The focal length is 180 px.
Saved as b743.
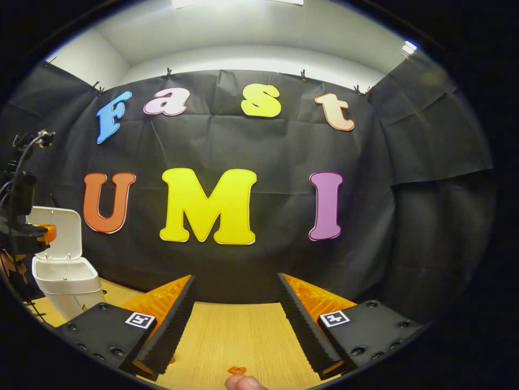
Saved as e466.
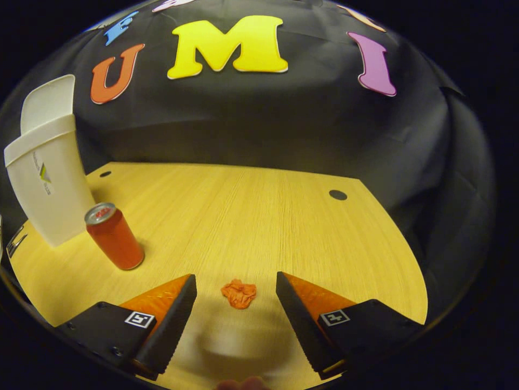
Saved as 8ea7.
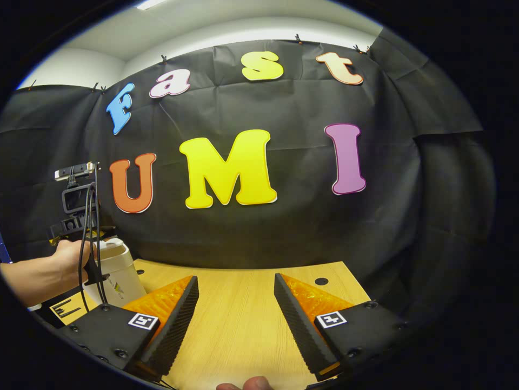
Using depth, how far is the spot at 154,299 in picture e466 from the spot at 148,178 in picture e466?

Best guess: 51.2 cm.

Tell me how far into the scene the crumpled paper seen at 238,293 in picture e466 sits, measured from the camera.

About 19.2 cm.

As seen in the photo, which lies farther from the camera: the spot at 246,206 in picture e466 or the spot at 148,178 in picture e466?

Farther: the spot at 148,178 in picture e466

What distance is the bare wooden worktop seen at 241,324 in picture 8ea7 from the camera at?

The bare wooden worktop seen at 241,324 in picture 8ea7 sits about 37.5 cm away.

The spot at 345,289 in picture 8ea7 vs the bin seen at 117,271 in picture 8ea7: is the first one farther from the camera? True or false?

true

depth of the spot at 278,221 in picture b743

I'd estimate 64.4 cm.

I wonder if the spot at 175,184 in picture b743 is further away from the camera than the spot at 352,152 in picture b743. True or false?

false

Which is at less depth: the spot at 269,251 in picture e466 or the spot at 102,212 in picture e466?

Closer: the spot at 102,212 in picture e466

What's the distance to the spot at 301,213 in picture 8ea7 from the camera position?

65.4 cm from the camera.

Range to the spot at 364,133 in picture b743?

78.0 cm from the camera.

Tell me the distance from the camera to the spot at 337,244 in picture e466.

29.8 cm from the camera.

